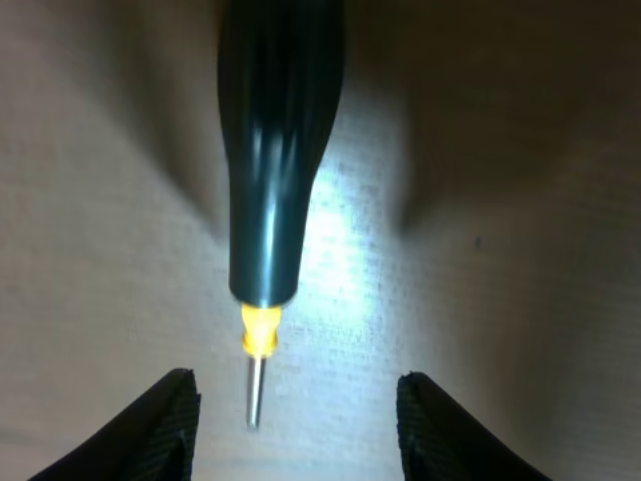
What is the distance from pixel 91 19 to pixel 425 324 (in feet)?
0.39

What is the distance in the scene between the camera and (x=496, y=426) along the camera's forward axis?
0.17 meters

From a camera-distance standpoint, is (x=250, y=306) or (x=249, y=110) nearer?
(x=249, y=110)

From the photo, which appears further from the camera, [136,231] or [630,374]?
[630,374]

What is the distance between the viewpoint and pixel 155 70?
9.2cm

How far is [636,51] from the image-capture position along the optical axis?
93 mm

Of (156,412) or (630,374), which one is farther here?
(630,374)

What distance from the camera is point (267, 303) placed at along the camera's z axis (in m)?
0.11

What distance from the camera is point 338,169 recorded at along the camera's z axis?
0.348ft

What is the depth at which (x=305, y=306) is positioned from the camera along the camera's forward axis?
132mm

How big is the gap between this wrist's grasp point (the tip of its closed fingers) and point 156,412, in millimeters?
34

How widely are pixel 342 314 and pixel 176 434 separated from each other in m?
0.07

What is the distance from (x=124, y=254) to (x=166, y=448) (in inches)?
2.45

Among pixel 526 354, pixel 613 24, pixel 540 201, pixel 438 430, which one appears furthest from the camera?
pixel 526 354

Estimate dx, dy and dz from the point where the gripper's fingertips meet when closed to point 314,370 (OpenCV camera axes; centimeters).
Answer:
(0.3, 1.1, 5.4)

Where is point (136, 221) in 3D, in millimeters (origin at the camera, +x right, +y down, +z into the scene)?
(-49, -5, 113)

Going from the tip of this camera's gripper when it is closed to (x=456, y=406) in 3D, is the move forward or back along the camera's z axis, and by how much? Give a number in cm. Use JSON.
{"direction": "back", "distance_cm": 1.9}

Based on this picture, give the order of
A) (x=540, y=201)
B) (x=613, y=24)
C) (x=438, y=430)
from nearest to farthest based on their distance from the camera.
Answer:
(x=438, y=430) < (x=613, y=24) < (x=540, y=201)

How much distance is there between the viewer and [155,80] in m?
0.09

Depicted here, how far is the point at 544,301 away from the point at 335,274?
63 millimetres

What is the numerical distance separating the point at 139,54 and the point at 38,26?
0.02m

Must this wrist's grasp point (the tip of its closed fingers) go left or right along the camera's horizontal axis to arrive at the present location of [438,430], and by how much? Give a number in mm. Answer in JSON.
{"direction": "right", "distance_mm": 24}

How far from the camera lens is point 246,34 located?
0.260ft

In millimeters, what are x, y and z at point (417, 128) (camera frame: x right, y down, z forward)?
(22, -26, 101)

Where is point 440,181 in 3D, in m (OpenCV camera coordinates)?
(0.029, -0.015, 0.109)

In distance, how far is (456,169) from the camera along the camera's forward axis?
0.11 m

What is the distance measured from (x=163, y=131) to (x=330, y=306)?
0.07m
